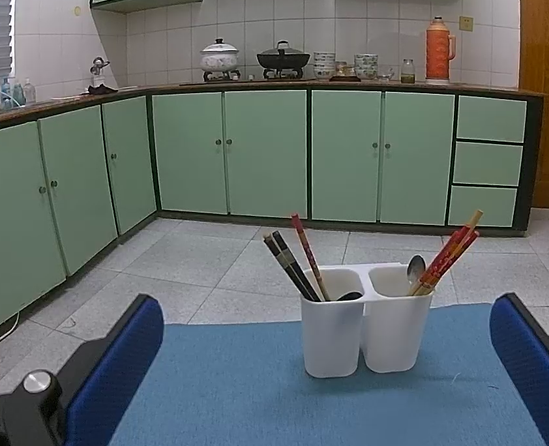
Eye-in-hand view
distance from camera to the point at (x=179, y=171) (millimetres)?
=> about 2311 millimetres
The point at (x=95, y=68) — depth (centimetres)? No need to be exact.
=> about 225 centimetres
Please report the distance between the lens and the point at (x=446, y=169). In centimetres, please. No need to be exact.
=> about 189 centimetres
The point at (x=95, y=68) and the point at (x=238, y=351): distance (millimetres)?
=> about 2342 millimetres
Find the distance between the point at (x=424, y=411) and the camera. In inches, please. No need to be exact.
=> about 16 inches
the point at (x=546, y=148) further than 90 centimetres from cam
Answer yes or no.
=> yes
